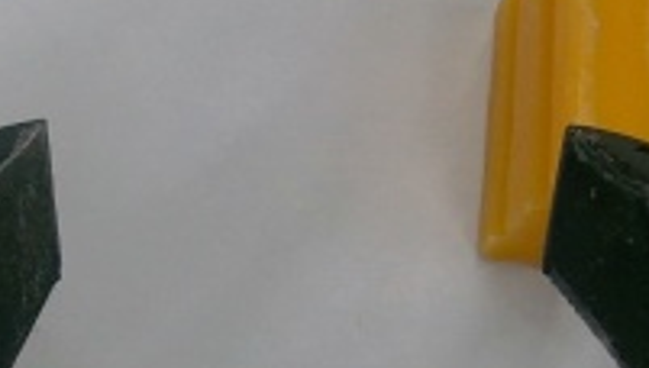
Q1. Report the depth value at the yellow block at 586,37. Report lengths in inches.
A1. about 7.6 inches

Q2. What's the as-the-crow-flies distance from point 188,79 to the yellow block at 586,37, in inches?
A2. about 5.2 inches

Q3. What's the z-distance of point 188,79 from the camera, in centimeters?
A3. about 25.1 centimeters

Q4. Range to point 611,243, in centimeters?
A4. about 9.5 centimeters

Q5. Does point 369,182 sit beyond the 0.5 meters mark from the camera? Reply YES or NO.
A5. NO

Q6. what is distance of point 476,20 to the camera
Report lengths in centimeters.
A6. about 27.7 centimeters

